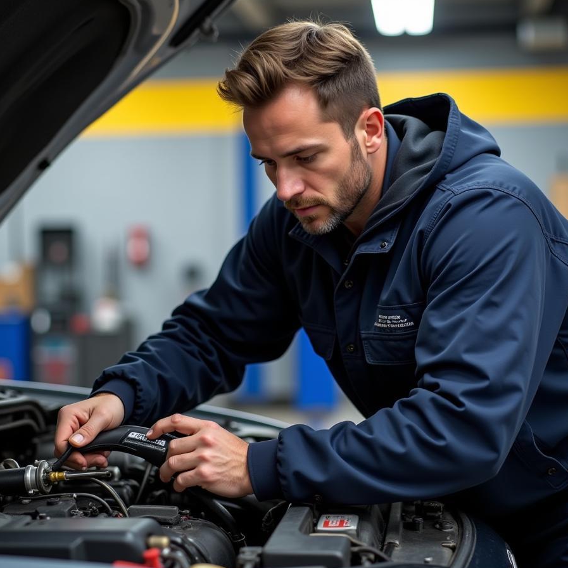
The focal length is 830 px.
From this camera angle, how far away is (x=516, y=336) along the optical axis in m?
1.41

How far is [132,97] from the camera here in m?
8.40

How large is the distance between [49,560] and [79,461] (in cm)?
58

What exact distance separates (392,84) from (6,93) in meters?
6.69

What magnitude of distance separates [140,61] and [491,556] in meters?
1.40

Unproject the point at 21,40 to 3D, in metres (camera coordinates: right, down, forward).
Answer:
(-0.54, -0.50, 1.70)

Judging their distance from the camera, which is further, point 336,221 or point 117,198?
point 117,198

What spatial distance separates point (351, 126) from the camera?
169 cm

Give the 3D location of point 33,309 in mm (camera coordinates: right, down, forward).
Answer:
(-2495, 252, 8222)

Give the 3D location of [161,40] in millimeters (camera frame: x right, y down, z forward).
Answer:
(-301, -597, 2034)

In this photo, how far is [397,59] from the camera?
8.14m

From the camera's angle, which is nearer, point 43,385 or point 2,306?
point 43,385

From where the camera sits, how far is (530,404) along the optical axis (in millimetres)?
1603

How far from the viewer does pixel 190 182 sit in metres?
8.30

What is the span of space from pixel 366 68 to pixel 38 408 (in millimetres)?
1096

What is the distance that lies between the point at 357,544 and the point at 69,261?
290 inches

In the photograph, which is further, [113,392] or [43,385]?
[43,385]

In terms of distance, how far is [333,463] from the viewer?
1373mm

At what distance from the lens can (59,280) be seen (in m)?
8.30

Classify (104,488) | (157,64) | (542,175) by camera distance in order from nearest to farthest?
(104,488) → (157,64) → (542,175)

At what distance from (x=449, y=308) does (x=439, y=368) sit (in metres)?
0.11

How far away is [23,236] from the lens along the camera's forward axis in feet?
28.4

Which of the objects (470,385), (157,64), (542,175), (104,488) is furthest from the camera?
(542,175)
